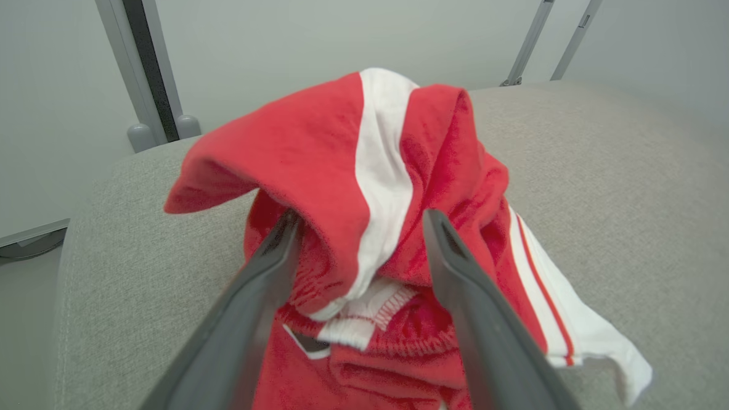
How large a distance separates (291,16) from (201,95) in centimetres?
22.7

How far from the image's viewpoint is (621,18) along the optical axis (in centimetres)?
76.3

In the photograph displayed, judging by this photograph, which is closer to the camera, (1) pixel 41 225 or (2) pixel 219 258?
(2) pixel 219 258

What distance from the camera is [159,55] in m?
0.484

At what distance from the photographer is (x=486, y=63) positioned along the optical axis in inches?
37.75

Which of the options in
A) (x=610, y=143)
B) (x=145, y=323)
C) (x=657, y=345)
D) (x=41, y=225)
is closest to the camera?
(x=145, y=323)

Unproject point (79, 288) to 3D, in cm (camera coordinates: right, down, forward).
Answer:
(-19.9, 5.9, 20.3)

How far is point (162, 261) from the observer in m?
0.211

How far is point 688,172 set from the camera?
1.268 feet

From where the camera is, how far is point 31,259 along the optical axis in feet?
1.874

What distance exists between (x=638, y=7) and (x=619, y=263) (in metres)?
0.883

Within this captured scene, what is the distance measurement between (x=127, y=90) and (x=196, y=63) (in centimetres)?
12.1

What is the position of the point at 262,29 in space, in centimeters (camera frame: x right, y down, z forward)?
(-18.7, -32.3, 54.3)

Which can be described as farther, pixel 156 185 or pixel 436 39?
pixel 436 39

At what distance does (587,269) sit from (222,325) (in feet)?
0.905

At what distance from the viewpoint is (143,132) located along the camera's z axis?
0.540m

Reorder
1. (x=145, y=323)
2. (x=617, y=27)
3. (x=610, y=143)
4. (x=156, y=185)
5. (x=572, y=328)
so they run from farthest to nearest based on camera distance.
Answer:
(x=617, y=27)
(x=610, y=143)
(x=156, y=185)
(x=145, y=323)
(x=572, y=328)

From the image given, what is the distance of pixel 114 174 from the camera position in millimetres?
290

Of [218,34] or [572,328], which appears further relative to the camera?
[218,34]

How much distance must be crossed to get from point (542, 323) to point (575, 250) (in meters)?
0.151

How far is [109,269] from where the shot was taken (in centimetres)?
20.9

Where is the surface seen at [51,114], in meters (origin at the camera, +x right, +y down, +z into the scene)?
(-0.492, -0.142, 0.447)

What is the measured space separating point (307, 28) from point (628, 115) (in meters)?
0.624
